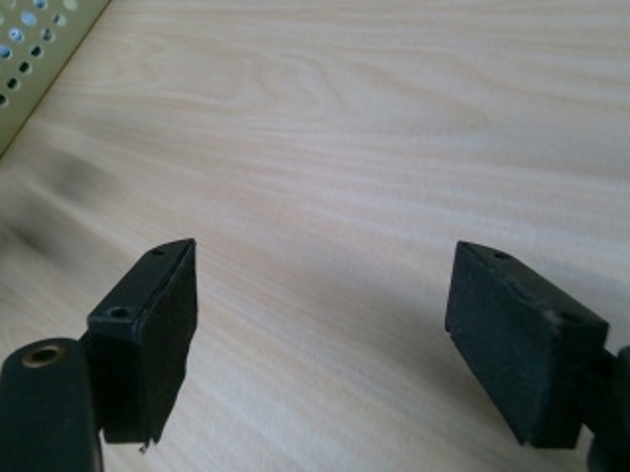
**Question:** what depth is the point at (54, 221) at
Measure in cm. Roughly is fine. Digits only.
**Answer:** 24

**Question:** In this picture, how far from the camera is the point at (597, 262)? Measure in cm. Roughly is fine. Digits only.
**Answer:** 12

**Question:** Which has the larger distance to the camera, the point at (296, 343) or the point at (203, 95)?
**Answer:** point at (203, 95)

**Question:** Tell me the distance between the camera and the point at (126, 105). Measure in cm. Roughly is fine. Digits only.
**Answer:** 26

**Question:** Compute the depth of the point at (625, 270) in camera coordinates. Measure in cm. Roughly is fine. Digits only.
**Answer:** 12

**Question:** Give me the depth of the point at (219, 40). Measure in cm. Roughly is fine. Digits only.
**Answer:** 24

